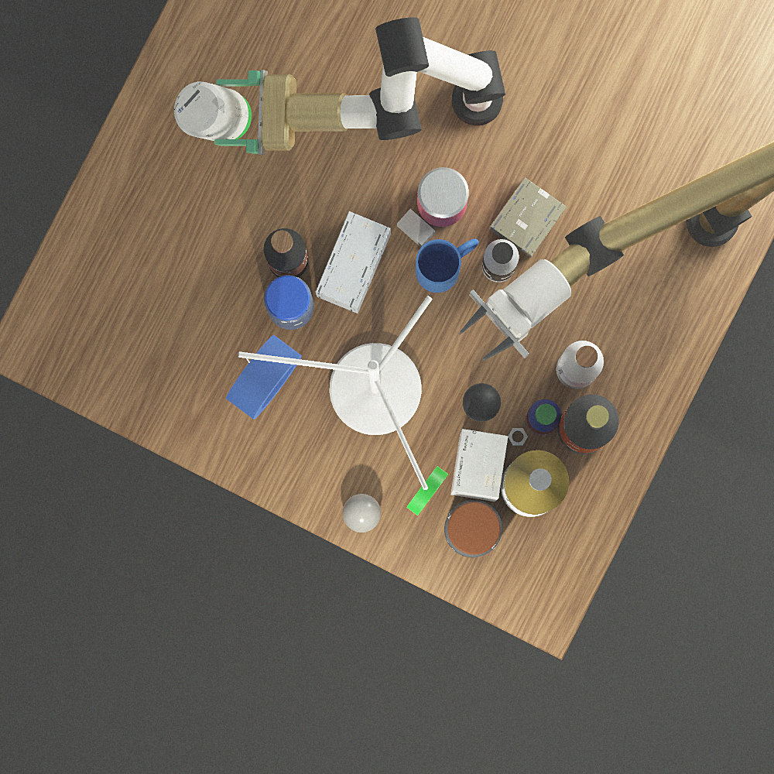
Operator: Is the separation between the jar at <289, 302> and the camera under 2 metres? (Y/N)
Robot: N
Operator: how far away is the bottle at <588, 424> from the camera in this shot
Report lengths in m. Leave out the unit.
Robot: 3.8
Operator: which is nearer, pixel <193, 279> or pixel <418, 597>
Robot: pixel <193, 279>
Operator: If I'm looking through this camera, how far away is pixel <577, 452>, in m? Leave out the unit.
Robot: 4.1
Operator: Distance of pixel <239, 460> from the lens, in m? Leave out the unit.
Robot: 4.1
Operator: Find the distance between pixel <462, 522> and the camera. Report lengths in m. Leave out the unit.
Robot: 4.0
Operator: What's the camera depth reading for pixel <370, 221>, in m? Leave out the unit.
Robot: 4.1
